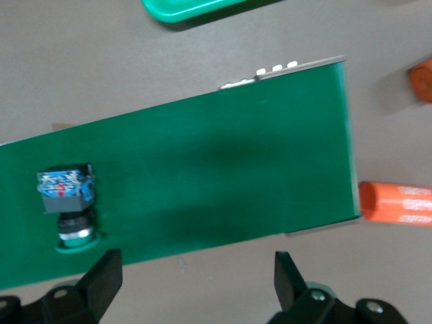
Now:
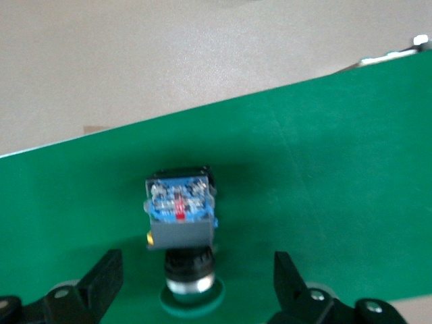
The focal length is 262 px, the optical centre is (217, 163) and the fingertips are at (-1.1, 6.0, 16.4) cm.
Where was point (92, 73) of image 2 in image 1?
[57, 85]
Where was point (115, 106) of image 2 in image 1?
[74, 109]
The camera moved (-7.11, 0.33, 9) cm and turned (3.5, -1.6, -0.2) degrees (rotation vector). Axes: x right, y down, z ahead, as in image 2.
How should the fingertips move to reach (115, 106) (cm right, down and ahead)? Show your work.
In image 1: (74, 109)
Lens distortion: small
With the camera's turn undone = (74, 109) rotated by (-3.5, 1.6, 0.2) degrees = (85, 126)
Disparity in x = 85 − 115 = -30 px
Pixels from centre = 85 − 217 = -132 px
Depth = (focal length × move right − pixels from centre × move ahead) / disparity = (262 × (-7.11) − (-132) × 9) / (-30) = (-1862.82 − (-1188)) / (-30) = -674.82 / (-30) = 22.5 cm
Right of the camera = (x − centre x) × depth / focal length = (115 − 217) × 22.5 / 262 = -8.8 cm
Down from the camera = (y − centre y) × depth / focal length = (106 − 163) × 22.5 / 262 = -4.9 cm
Offset = (right, down, depth) − fingertips = (-8.8, -4.9, 22.5) − (-1.1, 6.0, 16.4) = (-7.7, -10.9, 6.1) cm
Would the fingertips close on that exact spot? no
